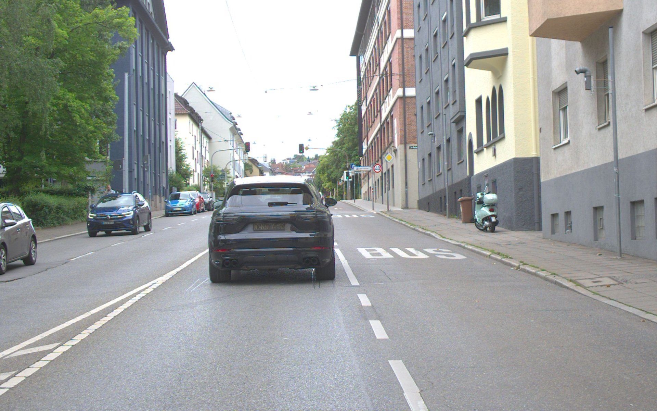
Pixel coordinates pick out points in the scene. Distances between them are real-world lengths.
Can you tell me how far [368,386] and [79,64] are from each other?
46.8 m

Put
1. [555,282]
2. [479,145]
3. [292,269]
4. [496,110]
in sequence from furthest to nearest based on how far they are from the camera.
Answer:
[479,145] → [496,110] → [555,282] → [292,269]

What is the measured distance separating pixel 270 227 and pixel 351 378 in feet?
24.7

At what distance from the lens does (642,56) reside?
21234 millimetres

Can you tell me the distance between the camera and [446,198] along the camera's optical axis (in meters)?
54.1

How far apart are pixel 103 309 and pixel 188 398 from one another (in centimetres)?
660

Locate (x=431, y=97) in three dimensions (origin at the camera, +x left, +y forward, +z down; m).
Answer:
(-5.44, 60.55, -5.31)

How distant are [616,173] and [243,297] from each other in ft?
32.2

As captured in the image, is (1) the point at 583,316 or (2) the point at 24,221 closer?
(1) the point at 583,316

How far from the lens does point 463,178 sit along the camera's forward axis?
48.3m

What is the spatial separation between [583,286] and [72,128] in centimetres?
4137

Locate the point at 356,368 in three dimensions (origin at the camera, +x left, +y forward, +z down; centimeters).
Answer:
(-26, 1012, 143)

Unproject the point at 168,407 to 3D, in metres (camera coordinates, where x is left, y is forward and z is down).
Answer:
(1.15, 8.53, 1.49)

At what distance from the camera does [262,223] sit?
17317 millimetres

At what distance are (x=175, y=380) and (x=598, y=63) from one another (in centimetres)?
1686

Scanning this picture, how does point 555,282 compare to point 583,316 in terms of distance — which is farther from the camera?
point 555,282

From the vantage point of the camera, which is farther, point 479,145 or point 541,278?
point 479,145

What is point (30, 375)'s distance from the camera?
10.0m

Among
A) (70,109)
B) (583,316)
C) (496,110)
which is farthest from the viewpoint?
(70,109)

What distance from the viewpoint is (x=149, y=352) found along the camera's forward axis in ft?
37.1

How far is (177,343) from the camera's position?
11983mm

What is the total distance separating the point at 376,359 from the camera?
10.6 m

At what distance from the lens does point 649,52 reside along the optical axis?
68.0 feet
